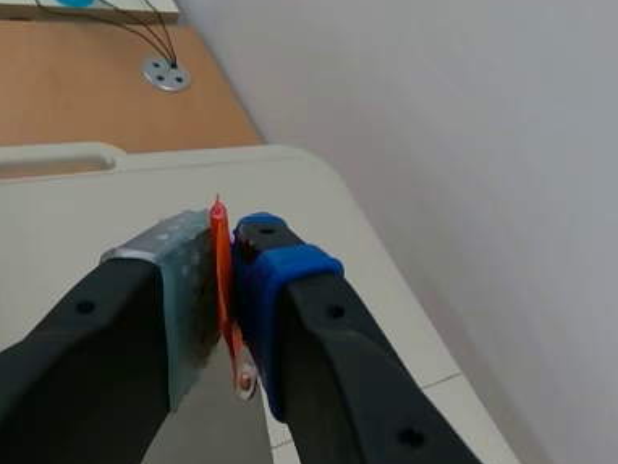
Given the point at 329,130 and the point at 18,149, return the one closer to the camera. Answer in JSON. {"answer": "point at 18,149"}
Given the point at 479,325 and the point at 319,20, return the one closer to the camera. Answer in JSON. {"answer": "point at 479,325"}
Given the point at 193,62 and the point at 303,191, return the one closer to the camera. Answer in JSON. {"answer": "point at 303,191"}
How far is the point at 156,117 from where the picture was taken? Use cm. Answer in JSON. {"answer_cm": 89.2}
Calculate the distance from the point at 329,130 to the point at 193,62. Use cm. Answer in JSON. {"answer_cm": 29.6}
